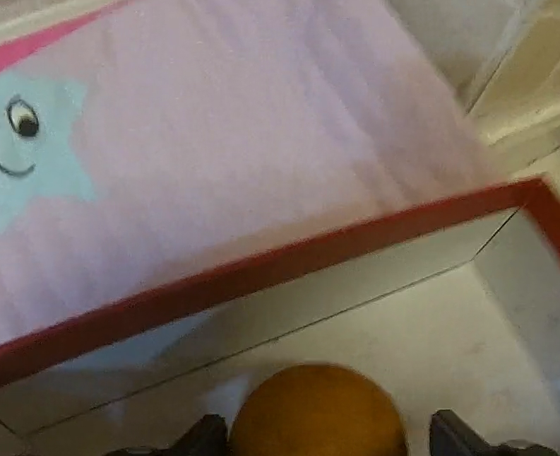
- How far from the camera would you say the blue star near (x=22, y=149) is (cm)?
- 21.5 centimetres
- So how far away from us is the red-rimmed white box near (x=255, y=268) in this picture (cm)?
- 14.5 centimetres
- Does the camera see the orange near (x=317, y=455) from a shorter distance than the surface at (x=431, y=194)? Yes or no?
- Yes
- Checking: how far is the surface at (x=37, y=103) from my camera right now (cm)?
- 22.3 centimetres
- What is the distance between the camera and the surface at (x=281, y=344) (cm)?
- 20.0 centimetres
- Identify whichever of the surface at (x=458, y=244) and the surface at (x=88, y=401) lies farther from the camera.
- The surface at (x=458, y=244)
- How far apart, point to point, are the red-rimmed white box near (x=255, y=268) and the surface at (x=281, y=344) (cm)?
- 6.4 centimetres
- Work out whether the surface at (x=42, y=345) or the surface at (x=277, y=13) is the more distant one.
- The surface at (x=277, y=13)
